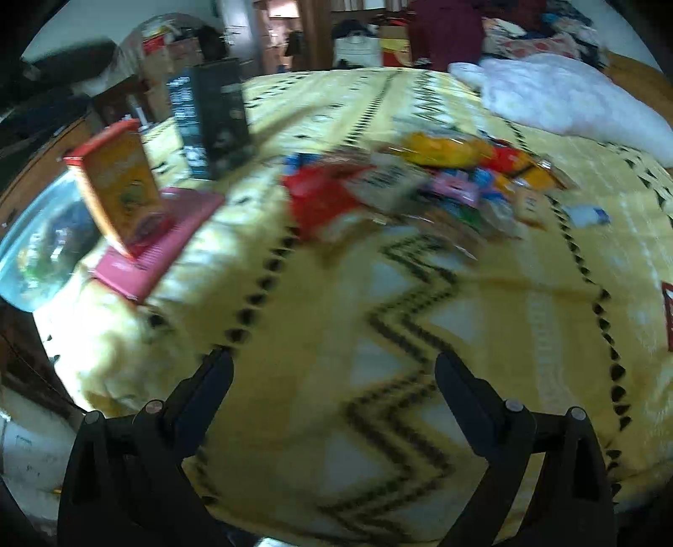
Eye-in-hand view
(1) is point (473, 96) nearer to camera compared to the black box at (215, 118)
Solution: No
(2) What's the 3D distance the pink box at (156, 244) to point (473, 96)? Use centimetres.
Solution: 91.1 cm
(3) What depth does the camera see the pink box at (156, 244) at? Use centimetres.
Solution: 24.5 cm
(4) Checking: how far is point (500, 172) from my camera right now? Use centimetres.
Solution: 26.8 cm
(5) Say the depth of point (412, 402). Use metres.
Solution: 0.138 m
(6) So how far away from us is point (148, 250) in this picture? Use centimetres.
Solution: 23.9 cm
